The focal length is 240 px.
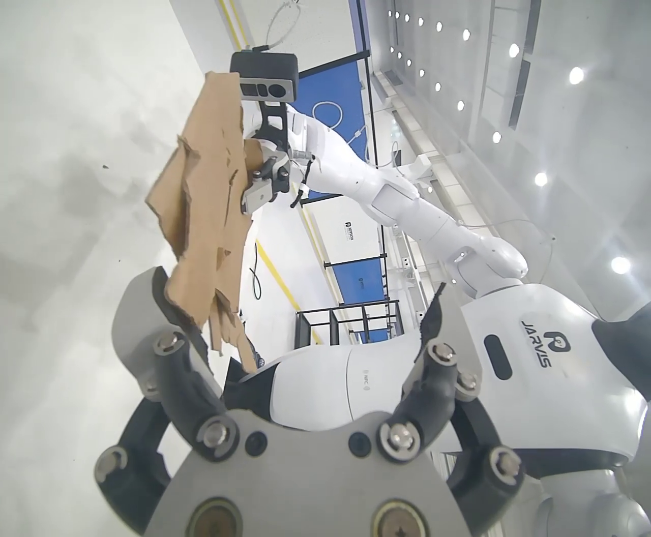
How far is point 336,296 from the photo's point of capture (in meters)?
4.316

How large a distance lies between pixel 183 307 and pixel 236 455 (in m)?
0.055

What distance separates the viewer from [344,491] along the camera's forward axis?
0.166 feet

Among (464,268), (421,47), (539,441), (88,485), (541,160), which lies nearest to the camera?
(88,485)

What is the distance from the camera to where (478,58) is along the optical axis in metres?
4.033

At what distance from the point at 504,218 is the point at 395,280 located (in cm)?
234.3

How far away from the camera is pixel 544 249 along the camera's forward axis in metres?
3.771

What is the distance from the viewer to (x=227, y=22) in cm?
204.3

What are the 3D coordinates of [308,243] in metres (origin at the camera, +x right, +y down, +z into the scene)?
(-0.029, -0.441, 3.624)

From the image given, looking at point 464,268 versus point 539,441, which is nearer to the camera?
point 539,441

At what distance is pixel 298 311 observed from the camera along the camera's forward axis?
2.684 meters

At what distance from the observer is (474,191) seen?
5054 millimetres

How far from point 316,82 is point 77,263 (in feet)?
9.524

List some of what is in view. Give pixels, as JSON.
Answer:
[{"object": "carton", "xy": [203, 202]}]

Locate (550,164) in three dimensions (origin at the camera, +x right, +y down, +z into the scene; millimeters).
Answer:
(3606, -1638, 3405)

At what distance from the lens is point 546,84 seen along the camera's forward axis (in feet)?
10.106

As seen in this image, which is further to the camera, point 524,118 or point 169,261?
point 524,118

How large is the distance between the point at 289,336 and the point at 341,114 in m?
2.394
